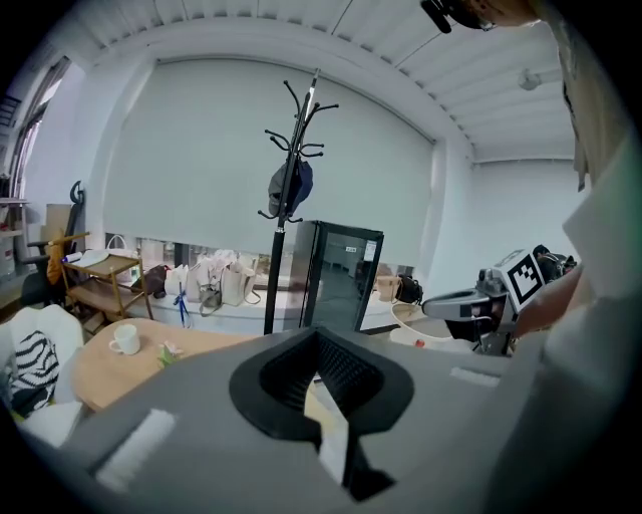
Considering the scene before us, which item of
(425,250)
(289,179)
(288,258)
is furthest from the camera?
(425,250)

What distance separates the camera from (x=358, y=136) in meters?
1.225

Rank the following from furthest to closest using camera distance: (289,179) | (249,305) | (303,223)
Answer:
(249,305) → (303,223) → (289,179)

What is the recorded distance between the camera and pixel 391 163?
1.408 metres

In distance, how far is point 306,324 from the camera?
28.07 inches

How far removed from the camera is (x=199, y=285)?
857 millimetres

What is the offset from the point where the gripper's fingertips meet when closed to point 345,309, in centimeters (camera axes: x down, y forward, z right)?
(26.0, 69.6, 14.7)

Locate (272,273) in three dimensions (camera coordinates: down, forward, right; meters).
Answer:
(0.098, 0.719, -0.222)

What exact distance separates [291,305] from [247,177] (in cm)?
99.5

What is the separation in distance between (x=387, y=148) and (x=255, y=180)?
1.398 m

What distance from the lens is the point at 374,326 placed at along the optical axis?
1.493m

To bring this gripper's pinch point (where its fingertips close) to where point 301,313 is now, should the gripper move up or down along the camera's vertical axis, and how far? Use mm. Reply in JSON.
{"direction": "down", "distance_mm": 257}

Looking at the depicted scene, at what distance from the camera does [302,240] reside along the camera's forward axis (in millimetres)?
853

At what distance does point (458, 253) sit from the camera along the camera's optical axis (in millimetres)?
1358

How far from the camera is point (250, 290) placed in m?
1.075

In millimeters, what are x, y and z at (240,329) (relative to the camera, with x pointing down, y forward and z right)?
(594, 1031, -603)

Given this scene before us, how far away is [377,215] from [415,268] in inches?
39.96

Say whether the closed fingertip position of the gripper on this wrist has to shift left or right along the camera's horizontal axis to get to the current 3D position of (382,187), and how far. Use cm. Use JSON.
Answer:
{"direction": "right", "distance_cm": 66.2}

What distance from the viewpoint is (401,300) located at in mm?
1584

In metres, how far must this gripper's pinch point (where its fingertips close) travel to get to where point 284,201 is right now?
0.645

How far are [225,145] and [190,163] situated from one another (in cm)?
30.7

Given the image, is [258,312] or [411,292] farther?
[411,292]

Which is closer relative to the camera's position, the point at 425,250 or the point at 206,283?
the point at 206,283

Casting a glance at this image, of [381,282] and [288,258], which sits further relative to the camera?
[381,282]

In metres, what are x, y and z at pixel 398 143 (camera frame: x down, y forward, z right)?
(-1.278, 1.395, 0.934)

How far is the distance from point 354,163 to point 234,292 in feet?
4.878

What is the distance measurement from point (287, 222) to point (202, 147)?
3.040 ft
